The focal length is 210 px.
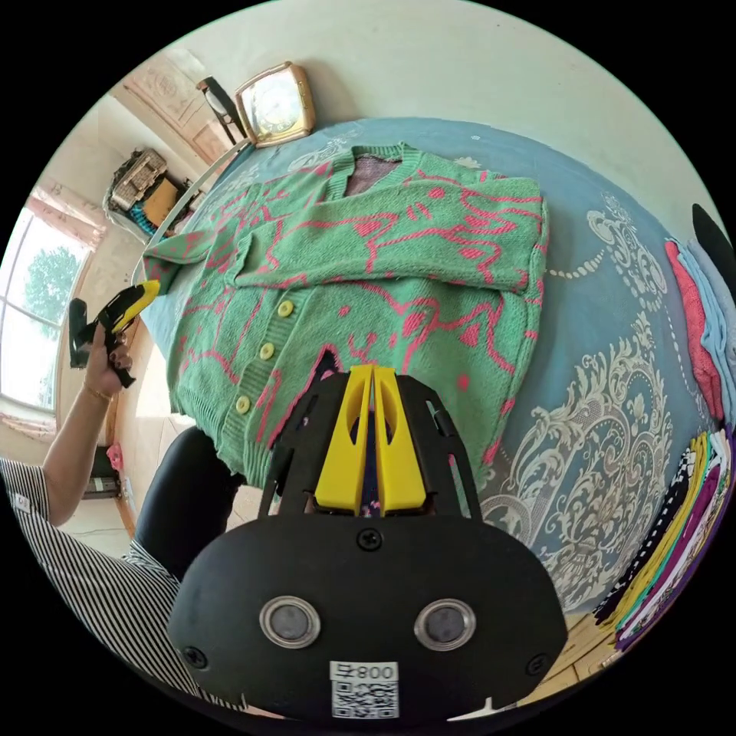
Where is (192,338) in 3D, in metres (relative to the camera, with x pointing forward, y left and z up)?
(0.401, 0.425, 0.081)

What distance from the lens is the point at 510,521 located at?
20.2 centimetres

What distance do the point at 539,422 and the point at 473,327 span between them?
0.153 metres

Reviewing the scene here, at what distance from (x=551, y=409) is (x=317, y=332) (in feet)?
1.132

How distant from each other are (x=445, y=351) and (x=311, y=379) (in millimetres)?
181

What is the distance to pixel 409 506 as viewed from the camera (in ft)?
0.191

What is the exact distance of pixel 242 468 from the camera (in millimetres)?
300

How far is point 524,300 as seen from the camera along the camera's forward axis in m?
0.229

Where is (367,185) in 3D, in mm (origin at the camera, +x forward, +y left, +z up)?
(368, 8, 412)

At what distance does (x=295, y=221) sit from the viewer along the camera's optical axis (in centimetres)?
34.7

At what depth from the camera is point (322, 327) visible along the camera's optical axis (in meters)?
0.307

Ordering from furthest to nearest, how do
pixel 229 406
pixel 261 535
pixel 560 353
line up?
pixel 229 406
pixel 560 353
pixel 261 535

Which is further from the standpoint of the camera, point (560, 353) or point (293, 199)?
point (293, 199)

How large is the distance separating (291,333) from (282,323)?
2.8 cm

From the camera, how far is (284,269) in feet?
1.114

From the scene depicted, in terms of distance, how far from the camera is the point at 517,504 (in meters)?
0.206

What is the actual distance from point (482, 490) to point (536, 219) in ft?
1.315

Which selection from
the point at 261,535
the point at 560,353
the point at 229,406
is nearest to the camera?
the point at 261,535

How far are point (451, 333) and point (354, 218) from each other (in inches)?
10.64

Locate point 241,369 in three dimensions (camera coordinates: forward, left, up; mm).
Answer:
(334, 225, 5)

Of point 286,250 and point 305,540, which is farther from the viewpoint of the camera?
point 286,250

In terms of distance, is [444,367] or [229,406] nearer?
[444,367]

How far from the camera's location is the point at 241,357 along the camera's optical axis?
1.123 feet
